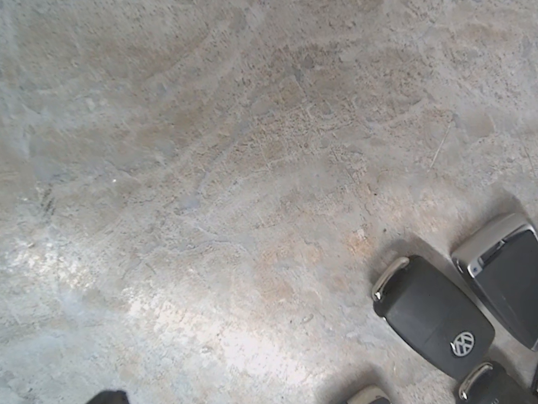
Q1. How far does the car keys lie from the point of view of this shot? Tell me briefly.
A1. Along the camera's viewing axis, the car keys is 17.6 centimeters out.

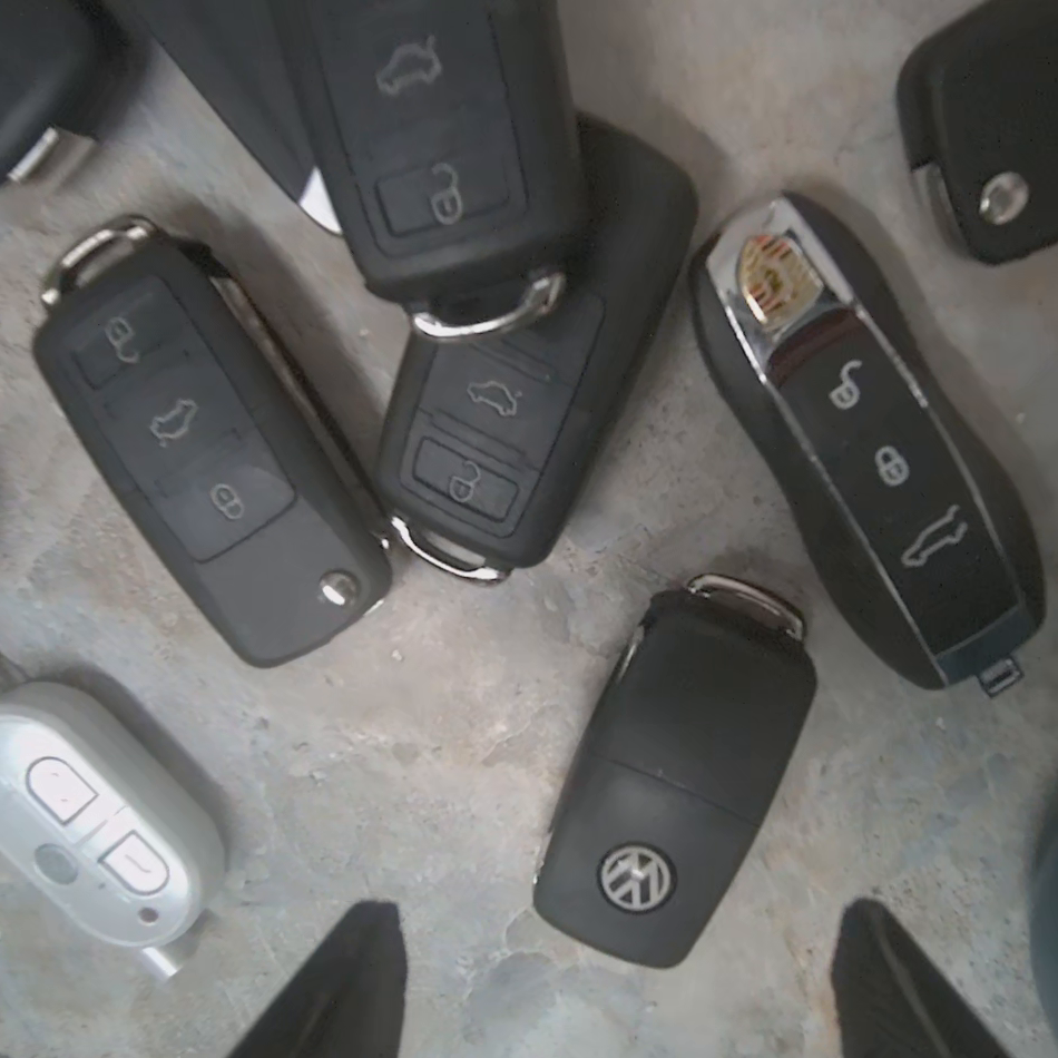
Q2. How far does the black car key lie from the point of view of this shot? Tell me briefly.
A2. Along the camera's viewing axis, the black car key is 13.0 centimeters out.

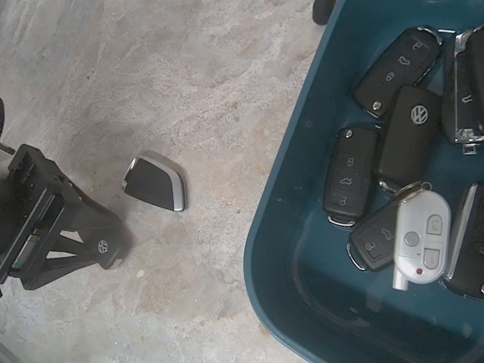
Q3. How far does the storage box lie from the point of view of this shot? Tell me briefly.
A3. Along the camera's viewing axis, the storage box is 24.1 centimeters out.

